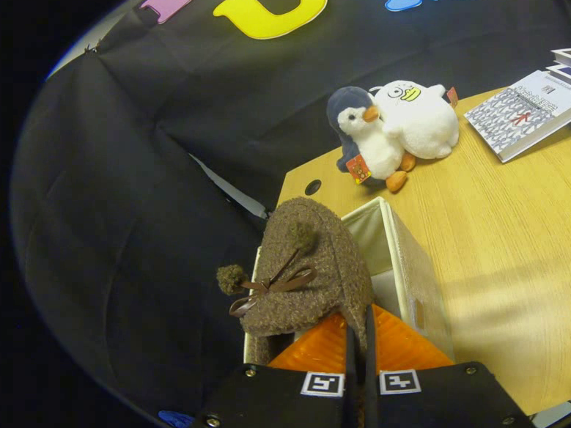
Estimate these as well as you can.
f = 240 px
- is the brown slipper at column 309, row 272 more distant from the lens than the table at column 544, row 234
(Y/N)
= N
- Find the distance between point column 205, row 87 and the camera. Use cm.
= 71.1
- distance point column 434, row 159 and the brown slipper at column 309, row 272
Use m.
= 0.427
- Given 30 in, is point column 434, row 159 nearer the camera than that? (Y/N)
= Y
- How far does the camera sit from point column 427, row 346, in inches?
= 3.0
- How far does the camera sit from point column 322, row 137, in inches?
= 31.4
